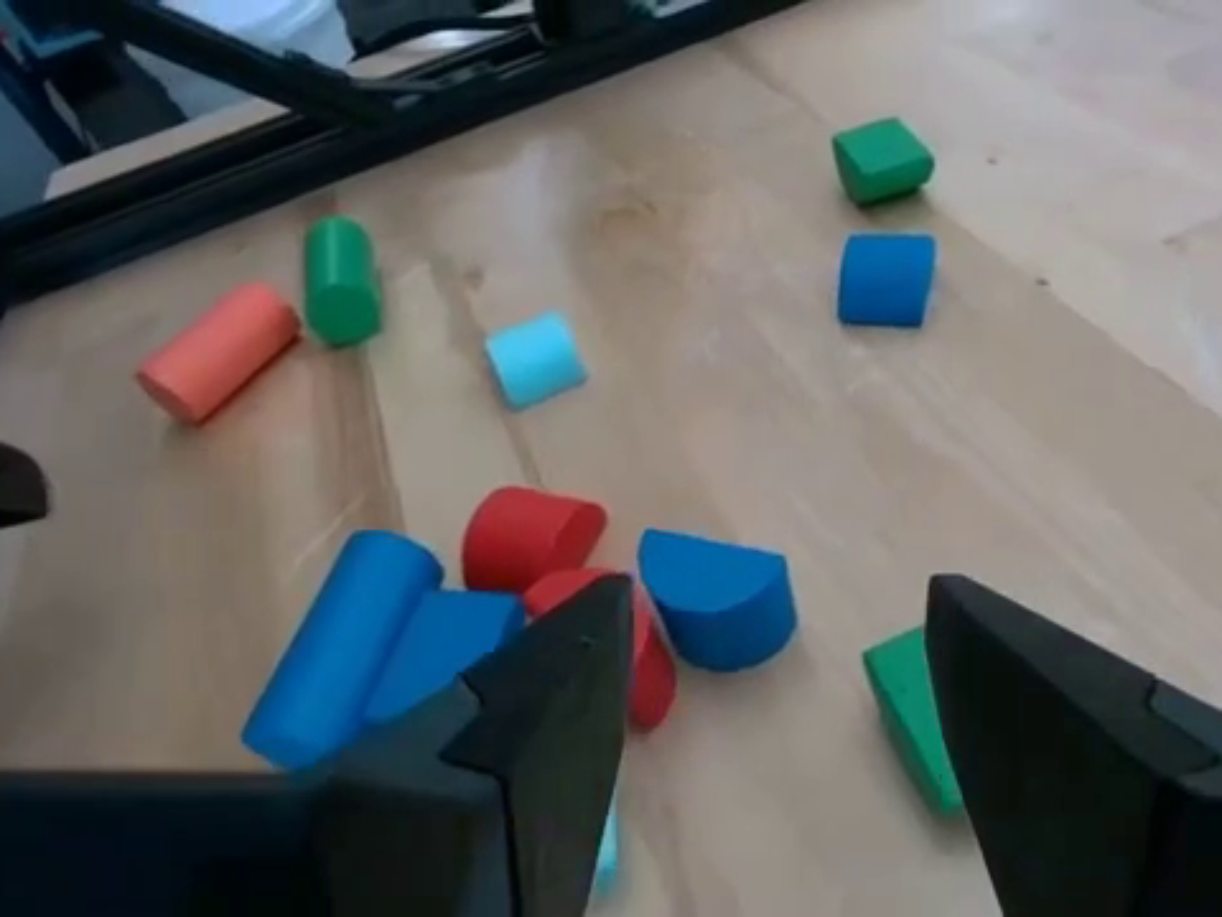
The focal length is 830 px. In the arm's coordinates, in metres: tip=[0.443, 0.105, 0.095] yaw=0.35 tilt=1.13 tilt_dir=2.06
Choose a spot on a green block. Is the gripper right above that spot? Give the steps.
Green block: pixel (902, 714)
Spot straight below the gripper: (871, 850)
Offset right in the image ≈ 0.012 m
Offset up in the image ≈ 0.020 m
Image right, in the arm's axes = (cos(yaw), sin(yaw)) = (cos(0.35), sin(0.35)) = (0.939, 0.343)
Image up, in the arm's axes = (-sin(yaw), cos(yaw)) = (-0.343, 0.939)
Move = offset right × image right + offset up × image up = 0.012 × (0.939, 0.343) + 0.020 × (-0.343, 0.939) = (0.004, 0.023) m
Target = tip + move = (0.443, 0.105) + (0.004, 0.023) = (0.447, 0.128) m
Length of the move = √(0.004² + 0.023²) = 0.023 m
Lined up (within 0.02 m)? 0.023 ≥ 0.02, so no
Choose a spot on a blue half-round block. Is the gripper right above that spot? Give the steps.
Blue half-round block: pixel (721, 599)
Spot straight below the gripper: (871, 850)
Offset right in the image ≈ -0.025 m
Offset up in the image ≈ 0.048 m
Image right, in the arm's axes = (cos(yaw), sin(yaw)) = (cos(0.35), sin(0.35)) = (0.939, 0.343)
Image up, in the arm's axes = (-sin(yaw), cos(yaw)) = (-0.343, 0.939)
Move = offset right × image right + offset up × image up = -0.025 × (0.939, 0.343) + 0.048 × (-0.343, 0.939) = (-0.040, 0.036) m
Target = tip + move = (0.443, 0.105) + (-0.040, 0.036) = (0.403, 0.141) m
Length of the move = √((-0.040)² + 0.036²) = 0.054 m
Lined up (within 0.02 m)? 0.054 ≥ 0.02, so no
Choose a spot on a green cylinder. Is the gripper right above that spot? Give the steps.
Green cylinder: pixel (337, 276)
Spot straight below the gripper: (871, 850)
Offset right in the image ≈ -0.182 m
Offset up in the image ≈ 0.224 m
Image right, in the arm's axes = (cos(yaw), sin(yaw)) = (cos(0.35), sin(0.35)) = (0.939, 0.343)
Image up, in the arm's axes = (-sin(yaw), cos(yaw)) = (-0.343, 0.939)
Move = offset right × image right + offset up × image up = -0.182 × (0.939, 0.343) + 0.224 × (-0.343, 0.939) = (-0.248, 0.148) m
Target = tip + move = (0.443, 0.105) + (-0.248, 0.148) = (0.195, 0.253) m
Length of the move = √((-0.248)² + 0.148²) = 0.289 m
Lined up (within 0.02 m)? 0.289 ≥ 0.02, so no
